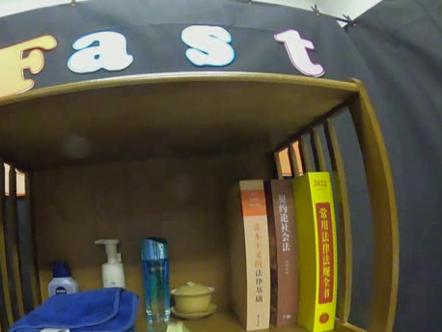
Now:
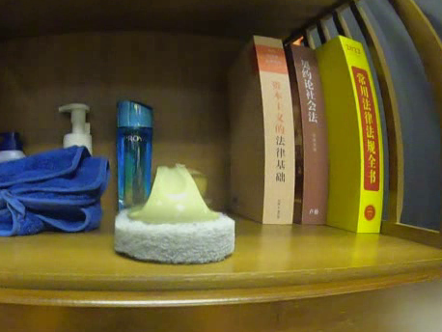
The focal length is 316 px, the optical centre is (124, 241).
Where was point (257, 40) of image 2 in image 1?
[242, 185]
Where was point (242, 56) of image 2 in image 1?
[233, 192]
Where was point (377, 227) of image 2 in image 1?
[331, 326]
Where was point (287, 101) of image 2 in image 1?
[264, 240]
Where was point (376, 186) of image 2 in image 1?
[330, 298]
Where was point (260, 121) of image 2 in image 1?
[244, 256]
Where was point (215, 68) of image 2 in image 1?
[216, 189]
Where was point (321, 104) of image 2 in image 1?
[294, 234]
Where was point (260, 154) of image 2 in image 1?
[245, 280]
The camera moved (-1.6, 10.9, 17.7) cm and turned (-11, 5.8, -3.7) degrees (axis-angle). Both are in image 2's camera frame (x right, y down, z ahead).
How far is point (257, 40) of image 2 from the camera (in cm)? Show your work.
Same point in image 1: (242, 185)
Lens distortion: too large to triangulate
Depth by eye ≈ 29.5 cm
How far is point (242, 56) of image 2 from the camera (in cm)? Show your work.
Same point in image 1: (233, 192)
Lens distortion: too large to triangulate
Depth by eye ≈ 35.2 cm
